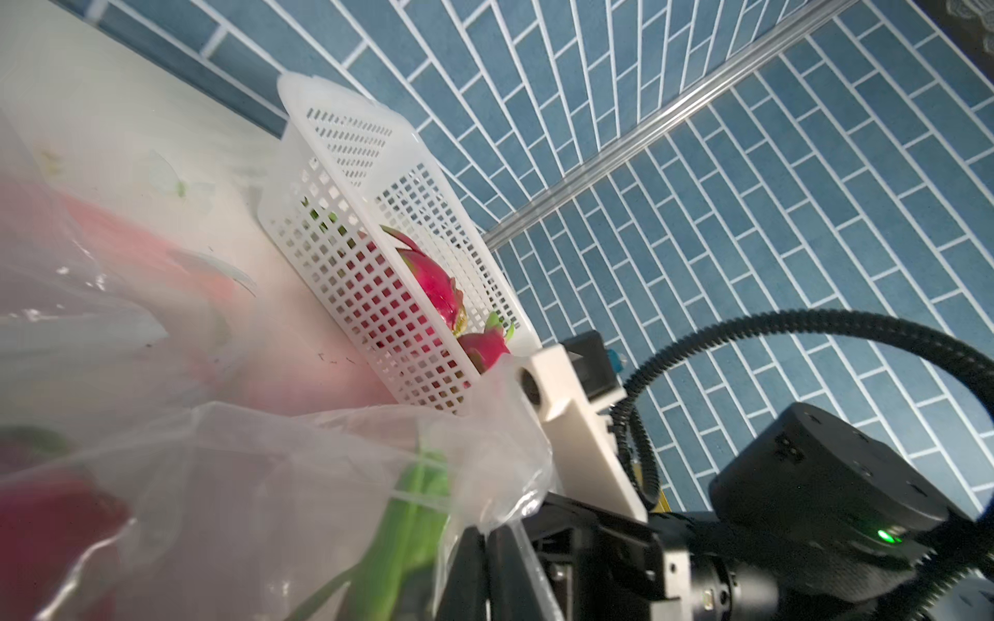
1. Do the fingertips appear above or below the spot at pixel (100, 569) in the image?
The fingertips appear above the spot at pixel (100, 569) in the image.
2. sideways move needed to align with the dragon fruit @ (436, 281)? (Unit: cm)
Best guess: 4.4 centimetres to the left.
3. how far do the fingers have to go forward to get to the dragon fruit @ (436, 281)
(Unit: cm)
23.2 centimetres more.
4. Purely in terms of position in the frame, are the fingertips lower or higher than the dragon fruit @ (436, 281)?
The fingertips are lower in the frame.
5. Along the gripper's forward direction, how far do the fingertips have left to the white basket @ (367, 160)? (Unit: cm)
It's 38.8 centimetres.
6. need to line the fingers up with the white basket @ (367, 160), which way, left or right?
Hmm, left.
